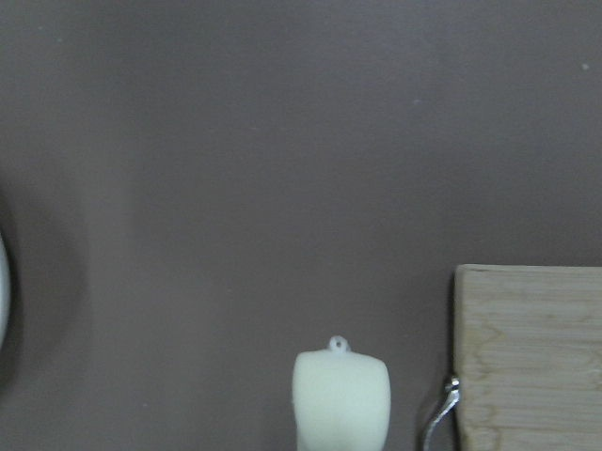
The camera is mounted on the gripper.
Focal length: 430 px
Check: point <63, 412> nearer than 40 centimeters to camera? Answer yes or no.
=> Yes.
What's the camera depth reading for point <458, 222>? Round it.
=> Approx. 25 centimeters.
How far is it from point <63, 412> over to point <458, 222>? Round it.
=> Approx. 27 centimeters.
